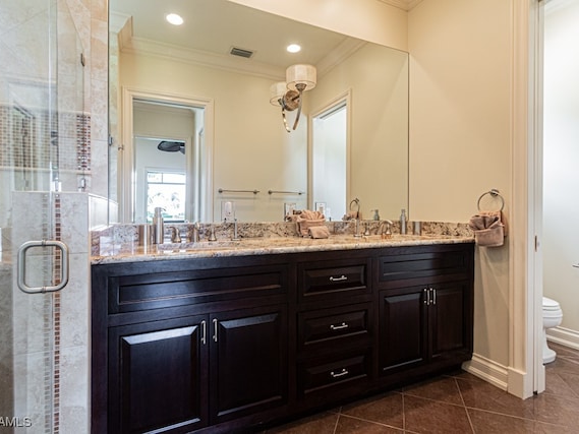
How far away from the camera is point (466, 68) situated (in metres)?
2.18

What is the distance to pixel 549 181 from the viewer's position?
2.79 metres

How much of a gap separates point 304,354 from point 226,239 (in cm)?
84

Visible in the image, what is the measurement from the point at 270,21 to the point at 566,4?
257 cm

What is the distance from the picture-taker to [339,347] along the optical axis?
1.68 m

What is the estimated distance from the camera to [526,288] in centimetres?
187

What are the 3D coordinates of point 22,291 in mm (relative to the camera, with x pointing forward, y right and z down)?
(1031, -884, 246)

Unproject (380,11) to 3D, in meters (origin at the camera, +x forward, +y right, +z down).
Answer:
(2.50, 0.72, -1.63)

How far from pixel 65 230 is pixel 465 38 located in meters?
2.61

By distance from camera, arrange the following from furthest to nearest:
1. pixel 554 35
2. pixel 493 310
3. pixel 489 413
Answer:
1. pixel 554 35
2. pixel 493 310
3. pixel 489 413

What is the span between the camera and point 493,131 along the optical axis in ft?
6.61

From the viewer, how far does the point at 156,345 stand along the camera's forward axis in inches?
49.8

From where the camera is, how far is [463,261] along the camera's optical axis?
2.13 meters

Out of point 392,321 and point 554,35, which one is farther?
point 554,35

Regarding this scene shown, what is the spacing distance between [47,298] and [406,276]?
1752mm

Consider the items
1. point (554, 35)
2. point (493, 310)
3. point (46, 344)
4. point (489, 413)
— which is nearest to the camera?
point (46, 344)

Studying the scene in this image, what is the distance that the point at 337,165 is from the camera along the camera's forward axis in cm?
248

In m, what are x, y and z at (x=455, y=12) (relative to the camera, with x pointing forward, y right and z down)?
(2.26, 1.19, -1.46)

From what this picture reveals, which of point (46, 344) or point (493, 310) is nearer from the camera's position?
point (46, 344)

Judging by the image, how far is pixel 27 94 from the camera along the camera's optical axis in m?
1.32

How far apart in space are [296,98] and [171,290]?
1.65 m

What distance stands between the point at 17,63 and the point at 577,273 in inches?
153
